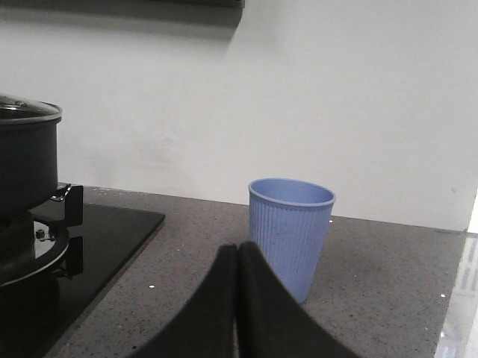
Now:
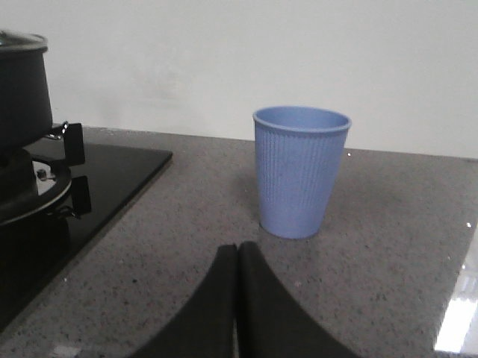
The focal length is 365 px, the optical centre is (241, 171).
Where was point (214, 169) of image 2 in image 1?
[205, 232]
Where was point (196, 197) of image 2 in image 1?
[189, 261]
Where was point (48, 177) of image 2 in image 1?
[47, 237]
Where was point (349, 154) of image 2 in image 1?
[331, 221]
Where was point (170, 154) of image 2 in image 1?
[163, 216]
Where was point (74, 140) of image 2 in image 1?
[74, 202]
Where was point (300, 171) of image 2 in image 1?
[292, 243]
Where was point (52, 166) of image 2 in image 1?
[51, 227]
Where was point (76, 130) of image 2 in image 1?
[77, 192]
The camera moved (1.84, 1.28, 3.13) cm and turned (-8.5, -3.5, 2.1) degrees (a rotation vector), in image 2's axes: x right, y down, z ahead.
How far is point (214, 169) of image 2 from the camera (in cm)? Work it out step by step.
Match in image 1: (205, 232)
Lens distortion: small
Corrected for the turn = (205, 232) rotated by (8.5, 3.5, -2.1) degrees = (229, 178)
Shift in x = 229 - 214 = 15 px
Pixels from centre = 229 - 241 = -12 px
Depth = (focal length * move right - pixels from centre * move ahead) / shift = (365 * 1.84 - (-12) * 3.13) / 15 = (671.6 - (-37.56)) / 15 = 709.16 / 15 = 47.3 cm
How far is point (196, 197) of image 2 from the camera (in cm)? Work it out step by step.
Match in image 1: (189, 261)
Lens distortion: small
Corrected for the turn = (189, 261) rotated by (8.5, 3.5, -2.1) degrees = (215, 206)
Shift in x = 215 - 196 = 19 px
Pixels from centre = 215 - 241 = -26 px
Depth = (focal length * move right - pixels from centre * move ahead) / shift = (365 * 1.84 - (-26) * 3.13) / 19 = (671.6 - (-81.38)) / 19 = 752.98 / 19 = 39.6 cm
